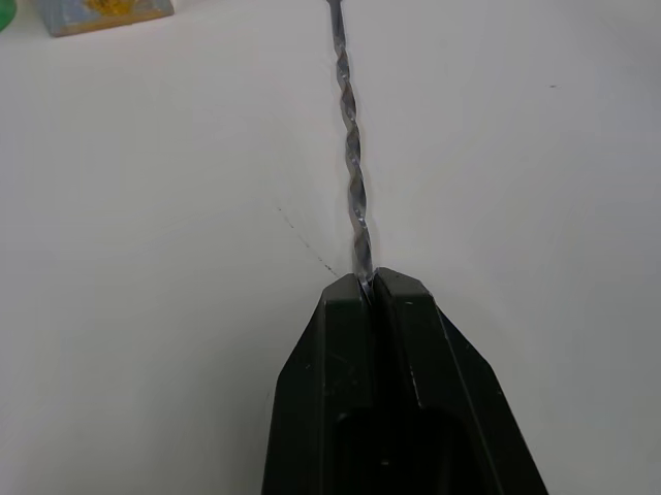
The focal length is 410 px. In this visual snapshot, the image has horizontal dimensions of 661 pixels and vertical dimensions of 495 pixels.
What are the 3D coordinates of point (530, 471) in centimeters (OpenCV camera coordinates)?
(2.7, 3.0, 5.3)

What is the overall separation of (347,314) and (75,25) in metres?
0.175

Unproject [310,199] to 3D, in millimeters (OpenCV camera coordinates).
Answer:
(-6, -13, 117)

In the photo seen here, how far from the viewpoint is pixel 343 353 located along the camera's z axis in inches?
2.50

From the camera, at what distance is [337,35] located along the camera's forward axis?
0.156 m

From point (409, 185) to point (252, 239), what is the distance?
47 millimetres

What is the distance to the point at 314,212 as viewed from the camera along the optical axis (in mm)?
115

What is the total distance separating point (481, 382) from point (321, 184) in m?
0.074

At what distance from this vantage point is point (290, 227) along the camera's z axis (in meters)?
0.113

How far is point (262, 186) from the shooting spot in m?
0.119

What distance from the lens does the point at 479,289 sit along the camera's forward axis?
4.04 inches

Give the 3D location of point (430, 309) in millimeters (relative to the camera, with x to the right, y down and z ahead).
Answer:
(17, 11, 71)

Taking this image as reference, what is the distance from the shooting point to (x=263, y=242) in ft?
0.362

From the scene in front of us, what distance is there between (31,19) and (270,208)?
148 millimetres

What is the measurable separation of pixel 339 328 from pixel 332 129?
0.080 m

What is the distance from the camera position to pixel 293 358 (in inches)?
2.66

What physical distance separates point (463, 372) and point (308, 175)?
0.249 ft

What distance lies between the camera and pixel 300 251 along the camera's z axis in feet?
0.358
